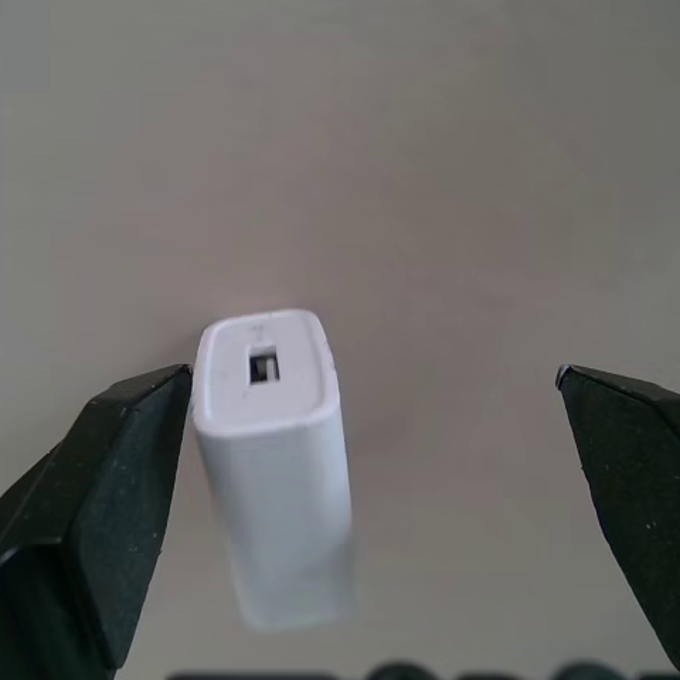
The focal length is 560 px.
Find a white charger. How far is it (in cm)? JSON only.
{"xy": [272, 452], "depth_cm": 8.8}
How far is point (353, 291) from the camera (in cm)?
11.9
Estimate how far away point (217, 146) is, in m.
0.104
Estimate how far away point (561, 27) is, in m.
0.102
